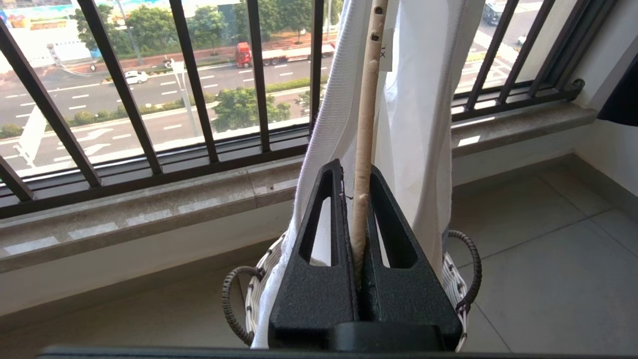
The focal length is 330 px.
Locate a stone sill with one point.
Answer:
[149,199]

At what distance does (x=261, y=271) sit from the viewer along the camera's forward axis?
60.1 cm
